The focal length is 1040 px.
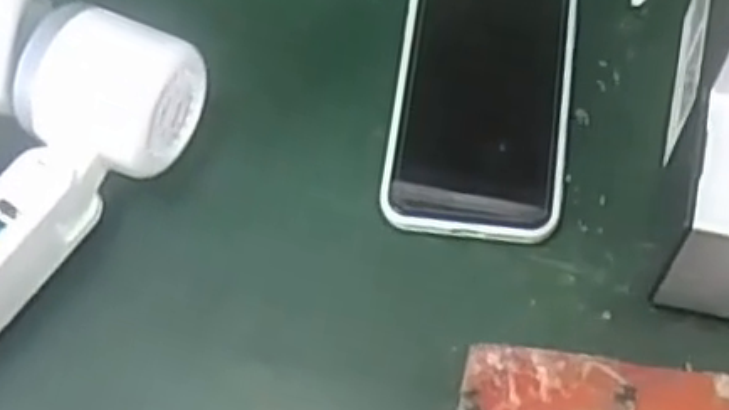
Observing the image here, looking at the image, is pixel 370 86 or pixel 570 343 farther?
pixel 370 86

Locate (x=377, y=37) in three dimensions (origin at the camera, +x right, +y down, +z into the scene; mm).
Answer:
(6, -74, 462)

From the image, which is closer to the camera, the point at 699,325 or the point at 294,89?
the point at 699,325

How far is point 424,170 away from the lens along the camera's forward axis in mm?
430

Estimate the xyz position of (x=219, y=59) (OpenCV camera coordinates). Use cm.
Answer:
(-6.4, -6.4, 46.9)

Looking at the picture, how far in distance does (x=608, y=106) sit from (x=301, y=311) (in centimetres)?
16.1

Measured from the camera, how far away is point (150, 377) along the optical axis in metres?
0.406

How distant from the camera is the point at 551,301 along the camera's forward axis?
411mm

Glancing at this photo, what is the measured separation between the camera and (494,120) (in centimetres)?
43.6

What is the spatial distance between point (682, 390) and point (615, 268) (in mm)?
75

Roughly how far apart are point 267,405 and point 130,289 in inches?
2.83

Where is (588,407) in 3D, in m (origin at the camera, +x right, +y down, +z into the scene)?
(0.077, 0.070, 0.352)

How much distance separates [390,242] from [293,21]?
0.119 meters

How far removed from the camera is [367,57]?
45.8 cm

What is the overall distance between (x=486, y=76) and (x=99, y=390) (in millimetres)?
201

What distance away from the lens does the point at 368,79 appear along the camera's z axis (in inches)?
17.82

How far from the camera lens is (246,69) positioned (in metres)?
0.463

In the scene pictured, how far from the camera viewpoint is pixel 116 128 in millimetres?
411

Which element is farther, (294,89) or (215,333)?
(294,89)

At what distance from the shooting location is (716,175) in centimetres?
34.5

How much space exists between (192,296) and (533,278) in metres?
0.135
